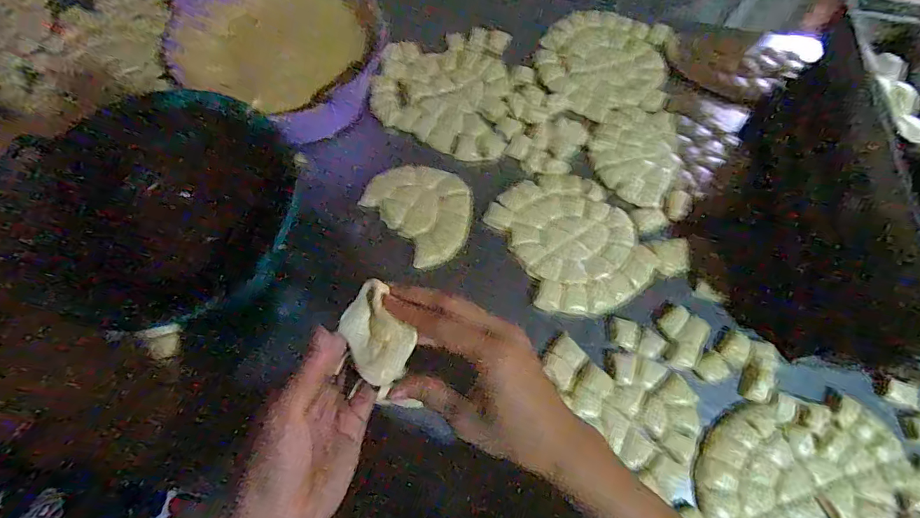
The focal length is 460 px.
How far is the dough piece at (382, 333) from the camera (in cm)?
32.5
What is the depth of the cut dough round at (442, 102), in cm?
74.0
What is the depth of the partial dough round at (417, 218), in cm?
66.4
